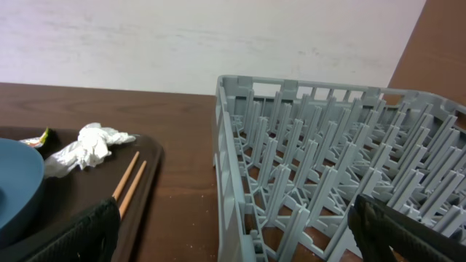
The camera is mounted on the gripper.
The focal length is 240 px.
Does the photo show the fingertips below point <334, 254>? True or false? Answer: False
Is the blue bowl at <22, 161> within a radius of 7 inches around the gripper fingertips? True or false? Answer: False
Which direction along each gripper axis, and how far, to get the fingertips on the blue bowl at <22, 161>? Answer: Left 10.1 inches, down 3.3 inches and forward 6.7 inches
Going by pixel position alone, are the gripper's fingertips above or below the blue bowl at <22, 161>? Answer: Below
